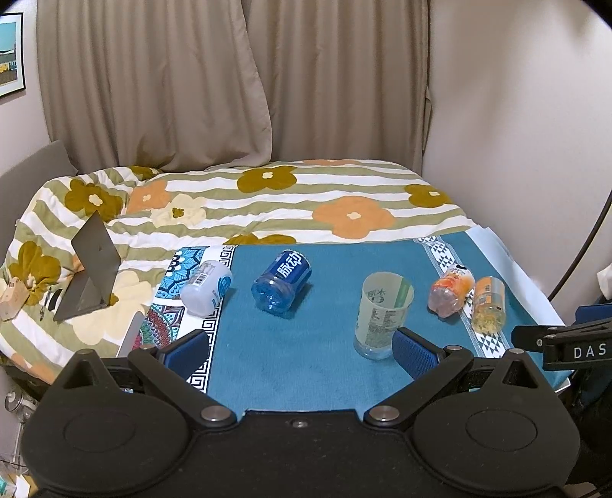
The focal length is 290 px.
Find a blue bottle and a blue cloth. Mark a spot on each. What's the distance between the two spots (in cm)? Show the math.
Blue bottle: pixel (281, 282), depth ≈ 40.6 cm
Blue cloth: pixel (302, 362), depth ≈ 37.1 cm
Offset in the image plane ≈ 11.0 cm
Depth offset = 40.6 - 37.1 = 3.5 cm
Distance = √(offset in the image plane² + depth offset²) = √(11.0² + 3.5²) = 11.5 cm
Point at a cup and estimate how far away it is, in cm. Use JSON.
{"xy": [387, 294], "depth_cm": 34.8}
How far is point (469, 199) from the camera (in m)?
1.143
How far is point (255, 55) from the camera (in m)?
1.093
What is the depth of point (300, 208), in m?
1.044
